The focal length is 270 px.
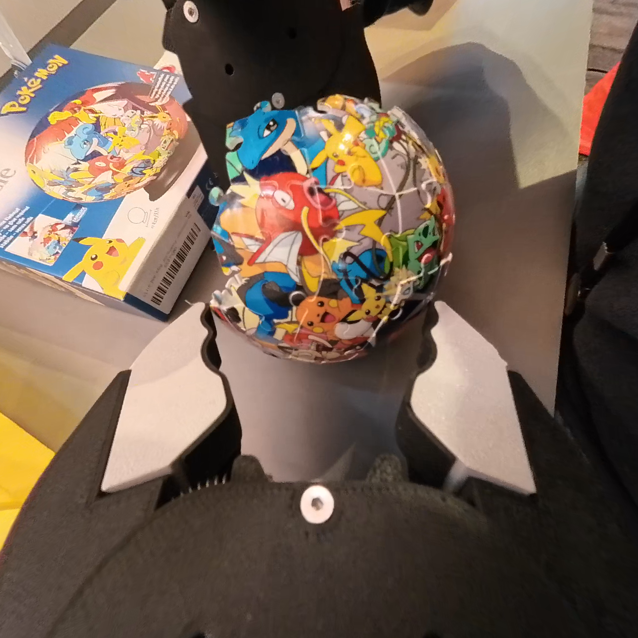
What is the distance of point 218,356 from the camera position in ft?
0.342

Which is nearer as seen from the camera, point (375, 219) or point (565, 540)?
point (565, 540)

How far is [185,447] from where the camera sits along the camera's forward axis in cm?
6.2

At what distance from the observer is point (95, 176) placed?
19.0 centimetres

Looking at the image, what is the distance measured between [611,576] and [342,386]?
0.145 metres

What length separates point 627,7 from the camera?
1.430 meters

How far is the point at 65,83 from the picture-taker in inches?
8.61

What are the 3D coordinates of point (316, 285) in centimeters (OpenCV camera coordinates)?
(-0.1, -1.1, 9.1)

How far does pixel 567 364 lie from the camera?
0.601 feet

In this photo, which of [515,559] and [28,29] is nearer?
[515,559]

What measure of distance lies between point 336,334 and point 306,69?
11.5 centimetres

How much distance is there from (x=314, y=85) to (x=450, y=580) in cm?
16.5

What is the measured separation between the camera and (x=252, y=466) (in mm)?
58

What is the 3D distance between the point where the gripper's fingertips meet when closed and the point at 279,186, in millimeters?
67

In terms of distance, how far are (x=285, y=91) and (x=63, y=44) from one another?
1.429ft

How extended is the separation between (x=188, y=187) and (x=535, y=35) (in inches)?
15.94

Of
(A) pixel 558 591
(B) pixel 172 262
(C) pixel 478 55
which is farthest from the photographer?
(C) pixel 478 55

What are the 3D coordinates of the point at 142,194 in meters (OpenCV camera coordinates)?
(-0.122, -0.086, 0.185)

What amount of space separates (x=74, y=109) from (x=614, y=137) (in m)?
0.375

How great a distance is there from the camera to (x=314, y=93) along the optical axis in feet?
0.396

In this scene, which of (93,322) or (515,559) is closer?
(515,559)

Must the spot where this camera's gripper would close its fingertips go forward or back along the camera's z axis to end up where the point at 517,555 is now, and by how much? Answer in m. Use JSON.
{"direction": "back", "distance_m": 0.100}

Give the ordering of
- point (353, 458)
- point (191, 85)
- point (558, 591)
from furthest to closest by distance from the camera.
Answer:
1. point (353, 458)
2. point (191, 85)
3. point (558, 591)

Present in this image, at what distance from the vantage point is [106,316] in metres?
0.211

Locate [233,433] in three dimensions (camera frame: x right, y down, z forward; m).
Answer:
(-0.024, 0.032, 0.074)

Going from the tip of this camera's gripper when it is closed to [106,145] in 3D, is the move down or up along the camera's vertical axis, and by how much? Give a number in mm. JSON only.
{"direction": "up", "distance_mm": 119}

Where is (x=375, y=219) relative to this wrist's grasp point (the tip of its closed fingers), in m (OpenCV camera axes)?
(0.018, -0.022, -0.055)
